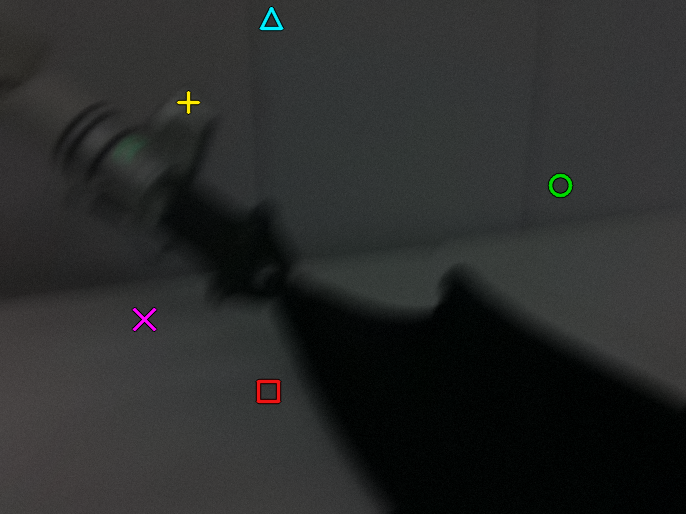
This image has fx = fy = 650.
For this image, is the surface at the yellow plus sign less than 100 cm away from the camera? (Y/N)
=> Y
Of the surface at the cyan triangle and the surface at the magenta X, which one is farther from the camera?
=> My answer is the surface at the cyan triangle.
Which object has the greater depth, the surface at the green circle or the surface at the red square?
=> I think the surface at the green circle.
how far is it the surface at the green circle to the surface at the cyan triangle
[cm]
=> Around 48.0 cm.
